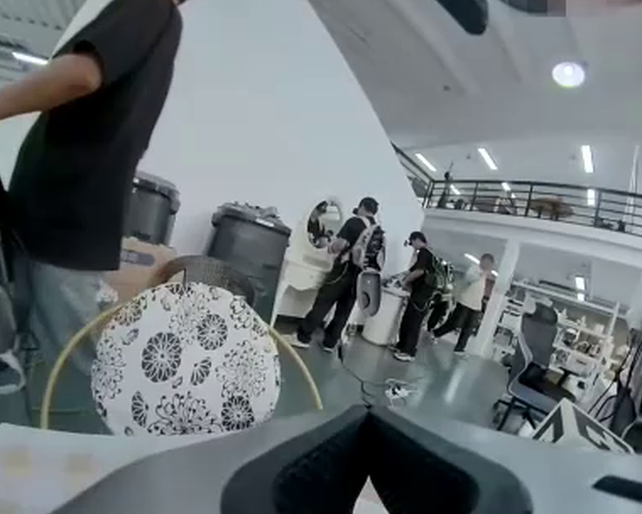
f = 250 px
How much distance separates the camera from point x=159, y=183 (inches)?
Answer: 56.9 in
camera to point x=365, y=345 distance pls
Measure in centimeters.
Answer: 297.3 cm
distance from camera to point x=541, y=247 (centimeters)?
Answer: 374.4 cm
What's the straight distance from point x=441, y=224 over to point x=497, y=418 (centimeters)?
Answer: 463.3 cm
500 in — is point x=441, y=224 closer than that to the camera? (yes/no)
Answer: Yes
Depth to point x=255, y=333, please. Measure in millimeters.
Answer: 582 mm
